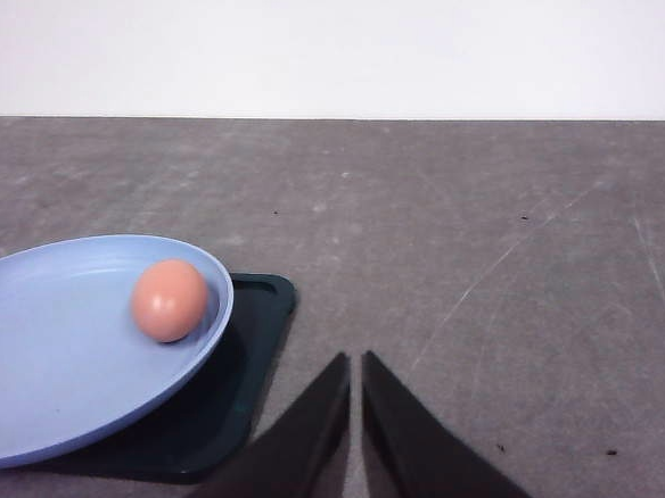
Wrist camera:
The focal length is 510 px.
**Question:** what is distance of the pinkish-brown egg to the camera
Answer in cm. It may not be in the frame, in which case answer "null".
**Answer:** 29.7

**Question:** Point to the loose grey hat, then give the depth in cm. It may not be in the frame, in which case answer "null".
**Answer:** null

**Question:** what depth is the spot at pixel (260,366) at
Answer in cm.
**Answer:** 29.8

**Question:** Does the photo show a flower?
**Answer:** No

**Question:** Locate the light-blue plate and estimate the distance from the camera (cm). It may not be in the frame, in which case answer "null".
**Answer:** (59,348), 31.8 centimeters

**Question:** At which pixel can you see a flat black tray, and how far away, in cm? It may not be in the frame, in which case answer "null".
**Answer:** (224,405), 27.9 centimeters

